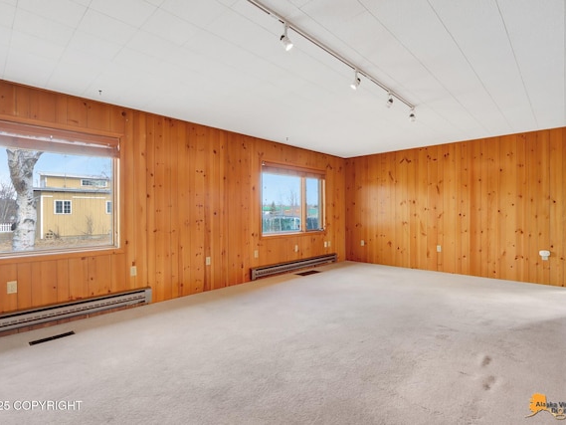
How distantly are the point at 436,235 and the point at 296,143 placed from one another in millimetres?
2982

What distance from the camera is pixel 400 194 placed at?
231 inches

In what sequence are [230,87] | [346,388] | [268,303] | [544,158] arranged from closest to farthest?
[346,388] → [230,87] → [268,303] → [544,158]

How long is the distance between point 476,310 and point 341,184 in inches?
152

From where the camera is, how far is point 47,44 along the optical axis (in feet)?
7.18

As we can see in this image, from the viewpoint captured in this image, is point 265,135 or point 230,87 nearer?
point 230,87

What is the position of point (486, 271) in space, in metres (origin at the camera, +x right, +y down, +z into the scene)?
(3.31, 0.95, 4.86)

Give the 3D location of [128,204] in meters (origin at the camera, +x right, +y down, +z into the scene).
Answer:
(-1.75, -0.09, 3.53)

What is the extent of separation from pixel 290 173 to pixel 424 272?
2946 millimetres

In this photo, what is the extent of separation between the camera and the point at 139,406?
5.74ft

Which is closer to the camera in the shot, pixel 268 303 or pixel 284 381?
pixel 284 381

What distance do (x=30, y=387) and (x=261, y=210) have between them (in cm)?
350

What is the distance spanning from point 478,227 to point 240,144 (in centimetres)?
410

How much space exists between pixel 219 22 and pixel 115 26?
0.67 metres

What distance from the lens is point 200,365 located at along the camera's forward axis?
2191 mm

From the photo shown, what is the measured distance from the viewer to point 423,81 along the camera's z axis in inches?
108

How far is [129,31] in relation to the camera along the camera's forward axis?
2036mm

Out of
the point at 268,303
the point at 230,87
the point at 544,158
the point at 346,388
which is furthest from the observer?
the point at 544,158

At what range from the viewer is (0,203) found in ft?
9.46

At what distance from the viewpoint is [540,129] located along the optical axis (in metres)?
4.32

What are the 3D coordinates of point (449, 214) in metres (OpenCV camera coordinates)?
(2.90, 0.04, 5.25)

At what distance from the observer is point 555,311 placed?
3185 mm

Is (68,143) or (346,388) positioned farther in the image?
(68,143)
